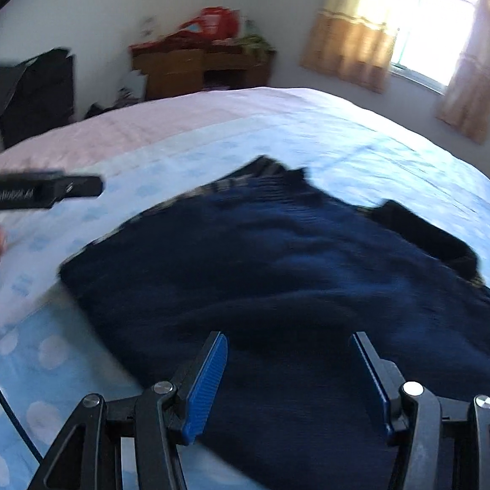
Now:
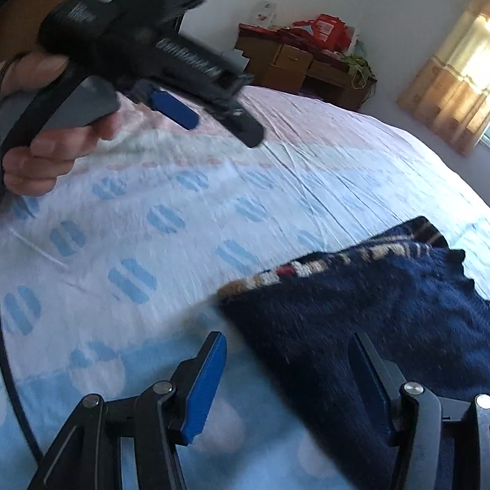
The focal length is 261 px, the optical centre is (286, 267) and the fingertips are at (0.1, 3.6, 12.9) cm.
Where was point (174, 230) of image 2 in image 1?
[44, 247]
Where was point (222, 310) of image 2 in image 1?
[65, 283]
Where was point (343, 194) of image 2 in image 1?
[188, 167]
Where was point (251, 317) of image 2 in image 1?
[82, 287]
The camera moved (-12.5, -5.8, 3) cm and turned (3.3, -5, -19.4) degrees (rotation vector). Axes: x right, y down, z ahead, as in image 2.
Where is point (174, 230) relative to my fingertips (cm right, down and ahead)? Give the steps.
Match in image 1: (44, 247)
Lens distortion: too large to triangulate
Depth: about 15.8 cm
Right of the camera: about -7.3 cm
Down from the camera: about -2.4 cm
Offset = (right, down, depth) - fingertips = (-7.3, -2.4, 15.8) - (0.1, 3.6, 12.9) = (-7.4, -6.0, 2.9) cm
Between the fingers? no
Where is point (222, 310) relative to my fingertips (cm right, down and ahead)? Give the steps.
Match in image 1: (65, 283)
Lens distortion: too large to triangulate
Depth: about 13.8 cm
Right of the camera = (x - centre x) * depth / focal length = (222 - 286) * 13.8 / 261 = -3.4 cm
Down from the camera = (y - centre y) * depth / focal length = (310 - 267) * 13.8 / 261 = 2.3 cm
Offset = (right, down, depth) - fingertips = (-3.4, 2.3, 13.8) - (0.1, 3.6, 12.9) = (-3.5, -1.3, 0.9) cm
Between the fingers? maybe
